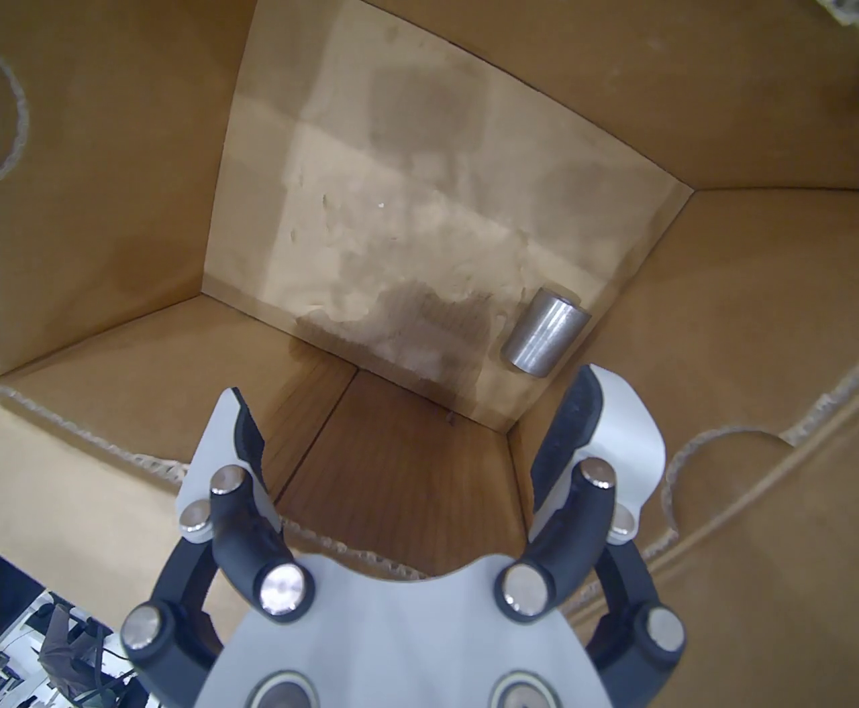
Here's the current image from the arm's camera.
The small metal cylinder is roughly 4.0 centimeters across.
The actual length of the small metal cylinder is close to 6.3 centimeters.
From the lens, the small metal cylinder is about 22.3 centimeters away.
